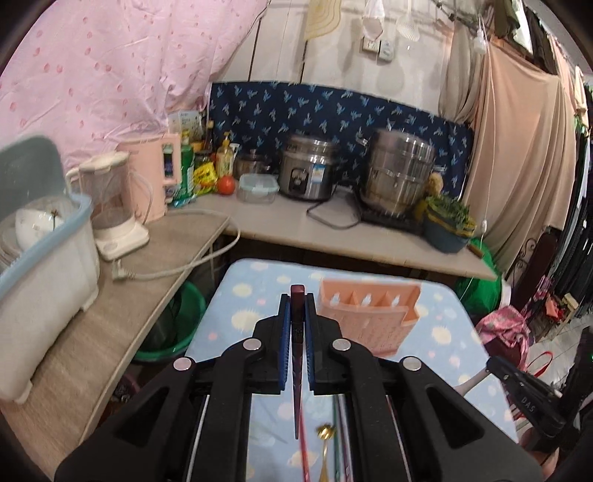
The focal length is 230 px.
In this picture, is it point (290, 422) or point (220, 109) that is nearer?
point (290, 422)

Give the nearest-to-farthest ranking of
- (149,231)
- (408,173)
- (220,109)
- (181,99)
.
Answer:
(149,231), (408,173), (181,99), (220,109)

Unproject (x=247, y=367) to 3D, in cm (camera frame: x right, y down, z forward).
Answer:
(-1.6, 4.1, 6.5)

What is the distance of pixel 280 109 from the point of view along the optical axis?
1.009 metres

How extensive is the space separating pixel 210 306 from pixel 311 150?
67.1cm

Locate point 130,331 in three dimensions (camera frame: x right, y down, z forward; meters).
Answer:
(-0.272, 0.149, 0.276)

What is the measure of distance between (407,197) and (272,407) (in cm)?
80.8

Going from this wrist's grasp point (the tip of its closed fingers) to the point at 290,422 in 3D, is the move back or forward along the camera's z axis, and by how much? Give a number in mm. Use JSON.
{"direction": "forward", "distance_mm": 135}

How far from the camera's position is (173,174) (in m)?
0.581

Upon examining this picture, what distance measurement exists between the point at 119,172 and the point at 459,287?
1344mm

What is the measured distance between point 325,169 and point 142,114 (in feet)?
2.411

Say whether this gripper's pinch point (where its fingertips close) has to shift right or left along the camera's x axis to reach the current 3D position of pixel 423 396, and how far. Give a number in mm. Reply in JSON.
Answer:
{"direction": "right", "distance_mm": 34}

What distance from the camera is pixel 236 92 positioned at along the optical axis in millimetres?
973

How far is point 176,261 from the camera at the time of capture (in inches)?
17.85

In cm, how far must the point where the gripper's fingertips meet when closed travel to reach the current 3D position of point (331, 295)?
25.6

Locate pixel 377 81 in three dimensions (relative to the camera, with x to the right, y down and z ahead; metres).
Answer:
(0.434, -0.861, 0.963)

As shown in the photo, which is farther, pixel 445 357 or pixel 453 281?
pixel 453 281

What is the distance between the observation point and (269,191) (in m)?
0.828

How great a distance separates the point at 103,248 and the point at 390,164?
3.014ft

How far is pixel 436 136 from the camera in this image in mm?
965

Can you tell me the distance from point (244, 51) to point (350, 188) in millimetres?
1013

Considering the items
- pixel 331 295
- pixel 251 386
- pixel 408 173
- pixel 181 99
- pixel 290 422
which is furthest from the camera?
pixel 181 99

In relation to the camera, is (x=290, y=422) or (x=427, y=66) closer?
(x=290, y=422)

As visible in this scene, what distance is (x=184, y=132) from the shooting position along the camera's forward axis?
0.775 m

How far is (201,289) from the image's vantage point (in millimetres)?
758

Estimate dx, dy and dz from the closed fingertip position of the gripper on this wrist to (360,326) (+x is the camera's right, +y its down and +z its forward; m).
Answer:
(0.100, 0.101, 0.201)

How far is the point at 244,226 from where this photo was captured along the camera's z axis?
0.691 m
